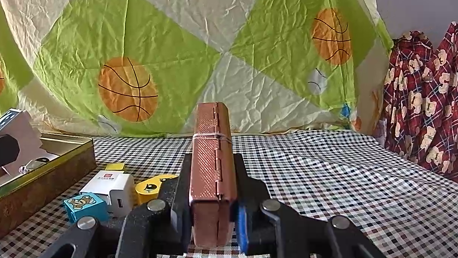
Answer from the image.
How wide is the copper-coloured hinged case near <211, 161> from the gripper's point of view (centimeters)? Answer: The copper-coloured hinged case near <211, 161>: about 1.8 cm.
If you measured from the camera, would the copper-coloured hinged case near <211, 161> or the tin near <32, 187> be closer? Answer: The copper-coloured hinged case is nearer.
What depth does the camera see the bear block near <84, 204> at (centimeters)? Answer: About 19.3 cm.
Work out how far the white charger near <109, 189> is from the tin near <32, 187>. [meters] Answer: Roughly 0.103 m.
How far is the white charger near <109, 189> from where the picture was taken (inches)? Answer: Estimated at 9.4 in.
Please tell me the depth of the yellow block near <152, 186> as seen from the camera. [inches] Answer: Estimated at 9.8 in.
